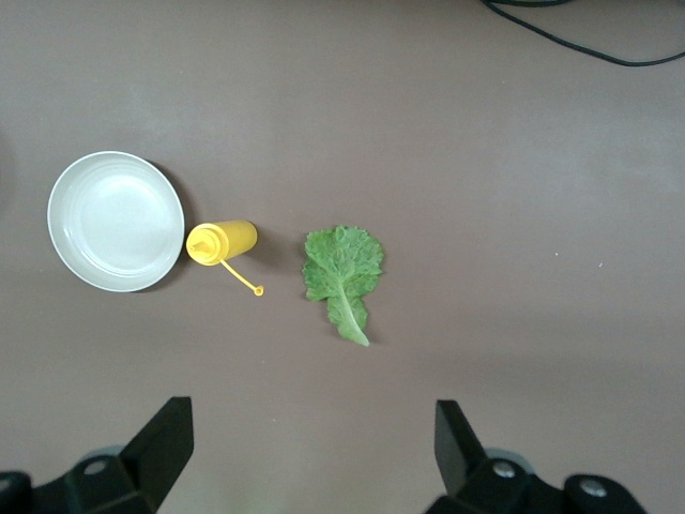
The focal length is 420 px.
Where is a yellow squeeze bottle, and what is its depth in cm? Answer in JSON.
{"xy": [212, 243], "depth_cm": 46.3}
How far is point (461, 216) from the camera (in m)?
0.59
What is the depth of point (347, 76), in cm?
56.5
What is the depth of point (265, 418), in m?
0.65
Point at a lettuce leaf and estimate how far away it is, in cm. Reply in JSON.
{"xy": [340, 270], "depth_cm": 58.7}
